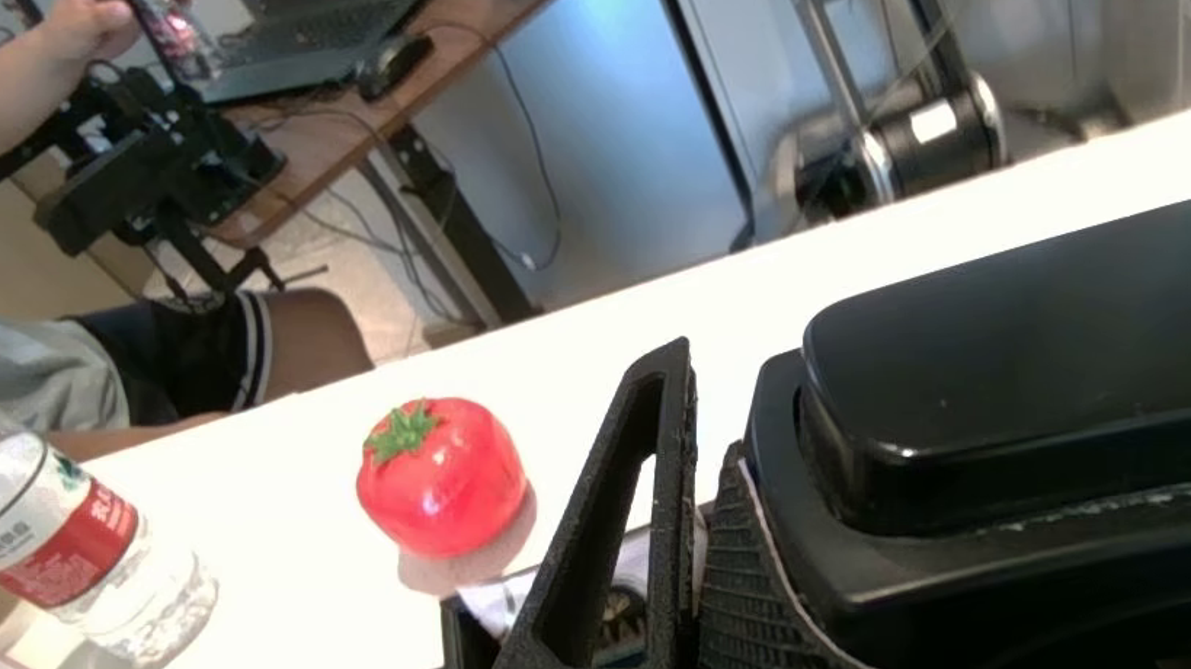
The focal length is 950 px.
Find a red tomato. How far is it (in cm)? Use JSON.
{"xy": [438, 476], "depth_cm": 43.0}
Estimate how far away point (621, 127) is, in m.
1.73
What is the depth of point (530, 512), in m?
0.47
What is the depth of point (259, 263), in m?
1.10
